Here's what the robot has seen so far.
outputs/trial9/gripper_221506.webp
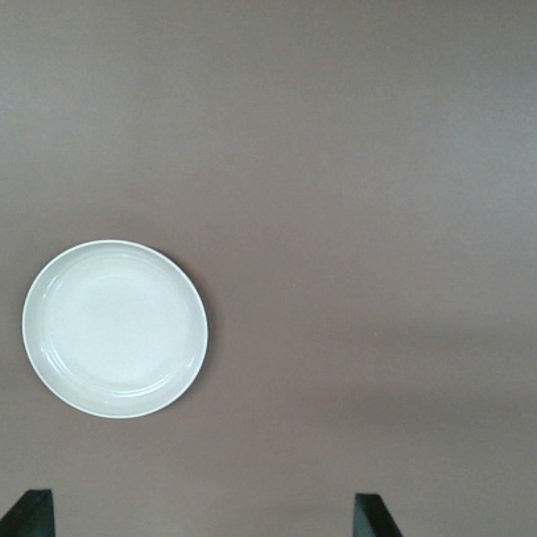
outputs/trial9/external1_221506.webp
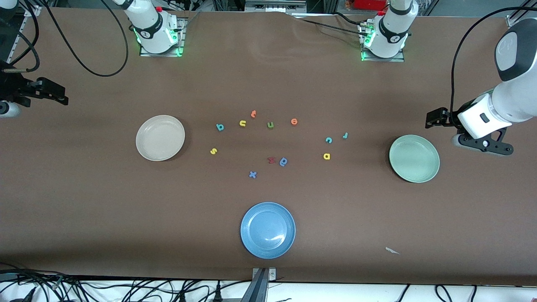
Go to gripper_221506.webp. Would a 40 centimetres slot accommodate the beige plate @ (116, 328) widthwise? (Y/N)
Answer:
Y
